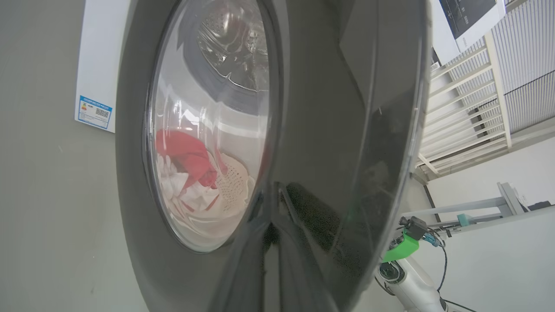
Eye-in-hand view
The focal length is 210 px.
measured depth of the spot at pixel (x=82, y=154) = 21.1 inches
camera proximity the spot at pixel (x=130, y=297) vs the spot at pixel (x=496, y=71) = the spot at pixel (x=130, y=297)
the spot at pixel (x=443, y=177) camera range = 90.6 inches
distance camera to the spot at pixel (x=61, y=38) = 22.9 inches
